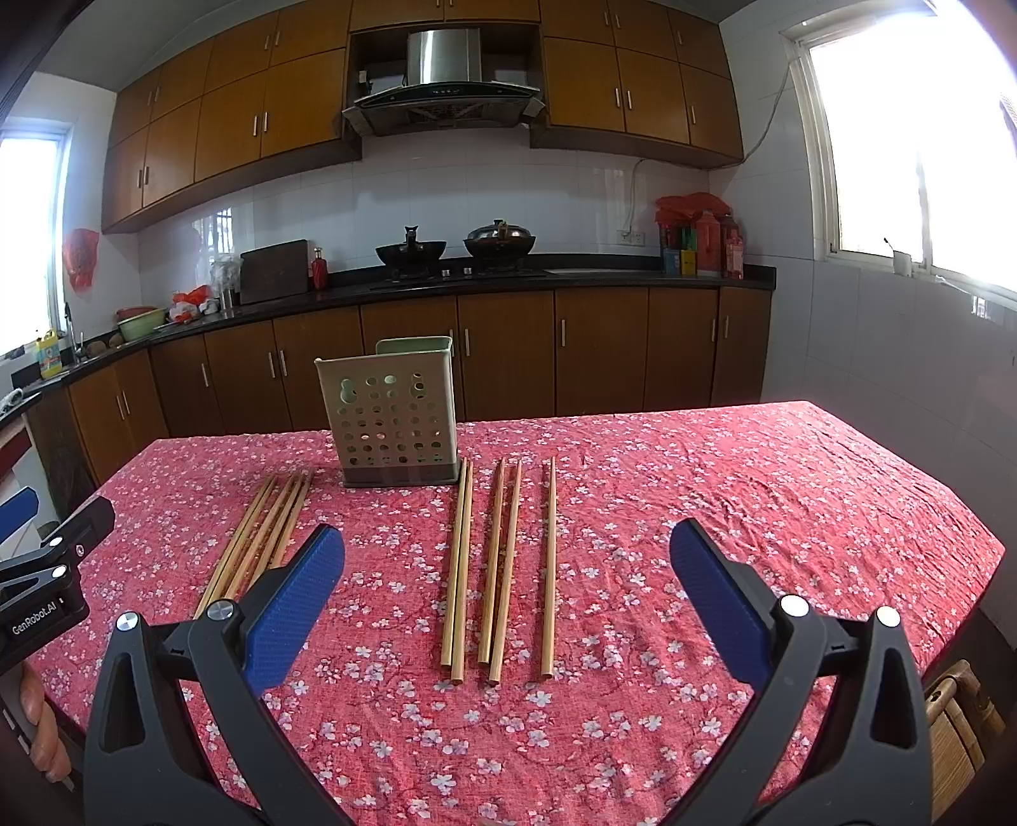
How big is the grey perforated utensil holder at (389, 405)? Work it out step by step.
Physical span ≈ 15.5 cm
Opposite edges: (382, 340), (392, 486)
Span in pixels = √((392 - 382)² + (486 - 340)²) = 146 px
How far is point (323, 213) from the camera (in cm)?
169.7
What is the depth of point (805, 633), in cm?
5.0
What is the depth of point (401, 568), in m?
0.284
